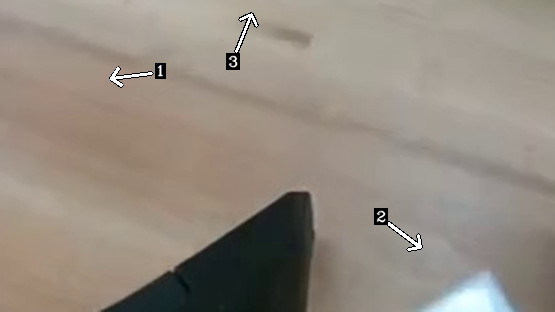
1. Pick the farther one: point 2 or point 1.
point 1
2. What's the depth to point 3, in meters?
0.146
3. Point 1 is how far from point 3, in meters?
0.034
